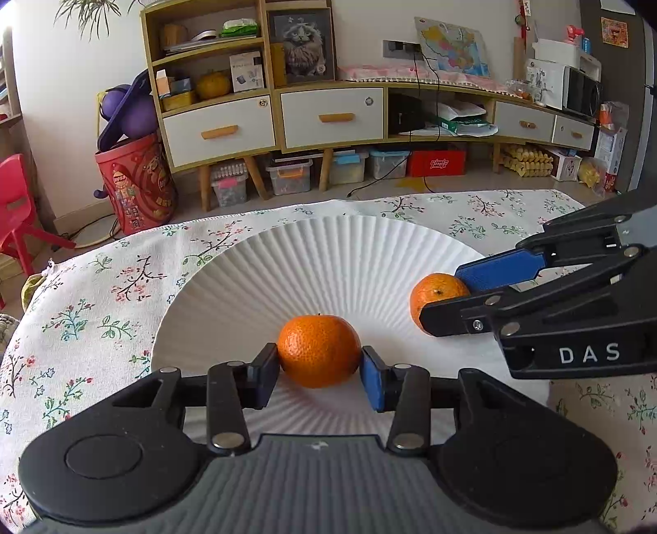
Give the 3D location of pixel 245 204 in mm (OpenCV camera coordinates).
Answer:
(-276, -286, 1097)

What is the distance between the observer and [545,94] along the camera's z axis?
1058 mm

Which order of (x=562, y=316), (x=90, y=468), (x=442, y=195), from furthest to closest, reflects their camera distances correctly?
1. (x=442, y=195)
2. (x=562, y=316)
3. (x=90, y=468)

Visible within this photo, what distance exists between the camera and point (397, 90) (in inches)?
39.06

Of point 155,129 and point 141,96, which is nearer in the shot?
point 141,96

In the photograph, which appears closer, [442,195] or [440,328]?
[440,328]

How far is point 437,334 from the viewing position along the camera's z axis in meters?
0.146

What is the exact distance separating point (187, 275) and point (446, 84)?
1.189 m

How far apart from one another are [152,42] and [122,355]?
1023mm

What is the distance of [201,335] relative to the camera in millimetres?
161

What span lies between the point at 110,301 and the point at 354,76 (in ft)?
3.551

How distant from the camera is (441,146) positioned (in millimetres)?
1159

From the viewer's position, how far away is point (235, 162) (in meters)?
1.004

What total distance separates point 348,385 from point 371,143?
1.143 m

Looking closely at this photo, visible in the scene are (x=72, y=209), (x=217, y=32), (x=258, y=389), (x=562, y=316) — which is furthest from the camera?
(x=72, y=209)

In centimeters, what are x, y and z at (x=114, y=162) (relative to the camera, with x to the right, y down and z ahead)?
(-70.5, -40.7, 82.0)

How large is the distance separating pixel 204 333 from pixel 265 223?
168 mm

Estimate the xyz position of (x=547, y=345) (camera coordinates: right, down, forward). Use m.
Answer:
(0.067, 0.019, 0.070)

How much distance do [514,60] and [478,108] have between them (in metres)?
0.568

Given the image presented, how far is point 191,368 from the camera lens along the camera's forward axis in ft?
0.470

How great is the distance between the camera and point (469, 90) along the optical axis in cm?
95.0

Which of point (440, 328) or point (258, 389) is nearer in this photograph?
point (258, 389)

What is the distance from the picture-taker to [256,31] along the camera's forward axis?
72.7 centimetres
